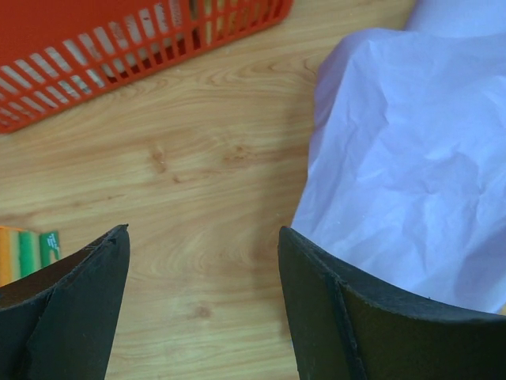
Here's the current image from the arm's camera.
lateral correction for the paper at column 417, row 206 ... right
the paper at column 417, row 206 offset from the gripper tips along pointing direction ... 92 mm
